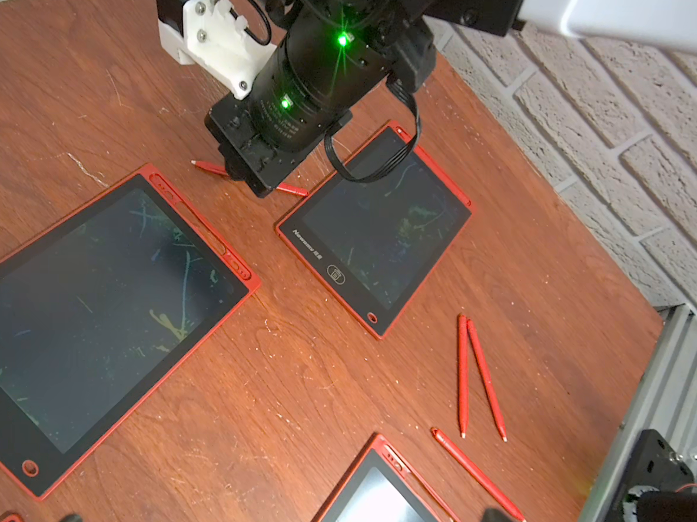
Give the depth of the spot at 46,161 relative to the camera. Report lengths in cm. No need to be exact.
About 30 centimetres

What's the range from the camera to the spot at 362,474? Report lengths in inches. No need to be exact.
About 13 inches

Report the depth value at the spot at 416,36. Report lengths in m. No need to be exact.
About 0.23 metres

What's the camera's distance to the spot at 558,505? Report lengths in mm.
About 397 millimetres

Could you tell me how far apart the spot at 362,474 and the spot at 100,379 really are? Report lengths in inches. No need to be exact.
About 9 inches

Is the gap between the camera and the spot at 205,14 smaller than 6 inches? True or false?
False

